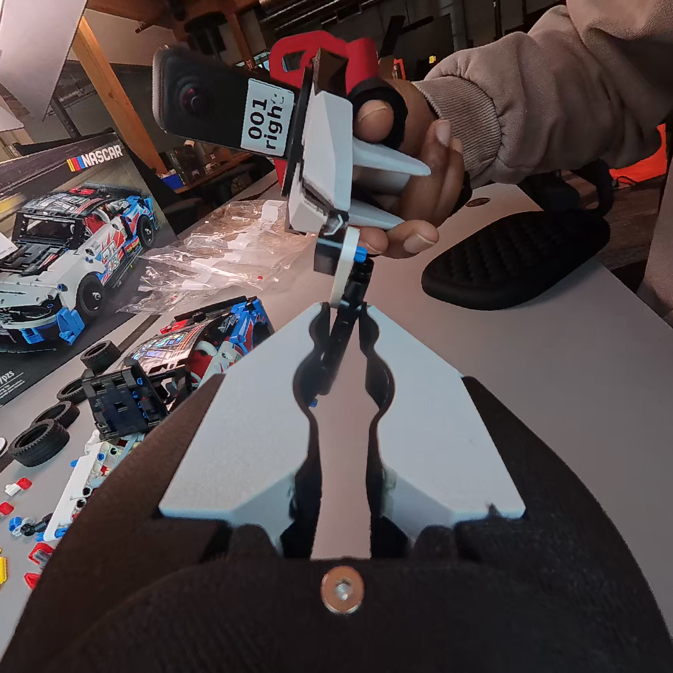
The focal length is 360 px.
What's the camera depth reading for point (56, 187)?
21.7 inches
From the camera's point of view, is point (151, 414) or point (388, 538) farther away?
Point (151, 414)
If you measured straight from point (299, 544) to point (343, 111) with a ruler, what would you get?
8.3 inches
